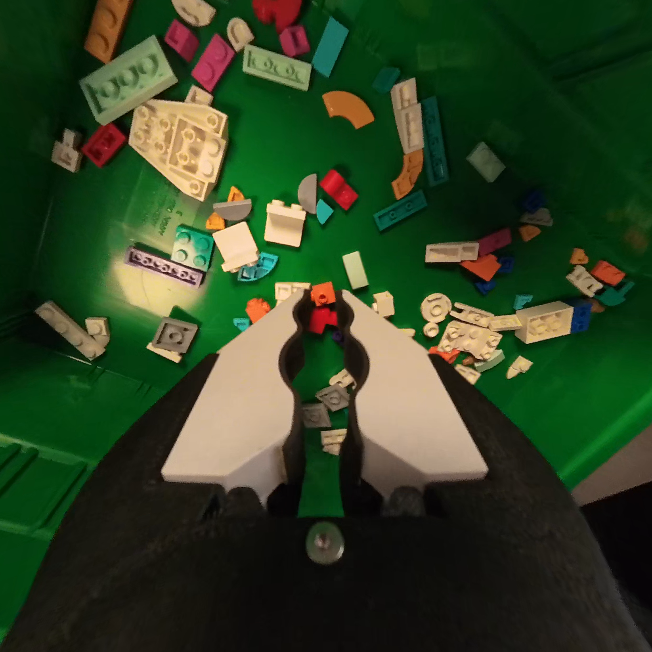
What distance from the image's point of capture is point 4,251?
124 millimetres

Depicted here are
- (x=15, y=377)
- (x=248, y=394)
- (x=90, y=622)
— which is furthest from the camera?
(x=15, y=377)

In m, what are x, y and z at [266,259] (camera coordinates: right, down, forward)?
(-0.028, -0.031, 0.148)

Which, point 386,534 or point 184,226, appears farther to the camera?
point 184,226

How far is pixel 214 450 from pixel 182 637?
31 millimetres

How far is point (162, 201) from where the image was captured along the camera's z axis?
13.5 cm

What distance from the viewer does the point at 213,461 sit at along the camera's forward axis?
6.6cm

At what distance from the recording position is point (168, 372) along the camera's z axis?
169 millimetres

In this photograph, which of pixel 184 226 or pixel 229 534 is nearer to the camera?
pixel 229 534

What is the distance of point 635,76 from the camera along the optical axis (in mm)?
76

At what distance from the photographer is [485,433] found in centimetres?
7.2

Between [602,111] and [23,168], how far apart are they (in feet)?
0.613

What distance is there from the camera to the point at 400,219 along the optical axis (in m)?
0.144

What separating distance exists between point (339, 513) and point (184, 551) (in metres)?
0.148

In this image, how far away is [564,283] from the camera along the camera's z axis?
17.0 centimetres

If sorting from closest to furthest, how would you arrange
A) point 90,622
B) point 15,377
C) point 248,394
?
1. point 90,622
2. point 248,394
3. point 15,377

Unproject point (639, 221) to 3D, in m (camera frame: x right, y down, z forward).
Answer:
(0.126, -0.042, 0.127)

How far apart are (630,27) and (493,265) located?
0.094 meters

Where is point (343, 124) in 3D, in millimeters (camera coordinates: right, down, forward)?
(7, -82, 129)

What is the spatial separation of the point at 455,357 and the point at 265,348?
0.405 feet

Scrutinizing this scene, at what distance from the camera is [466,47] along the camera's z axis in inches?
3.79

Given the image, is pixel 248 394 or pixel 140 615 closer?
pixel 140 615

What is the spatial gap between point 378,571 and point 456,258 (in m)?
0.135
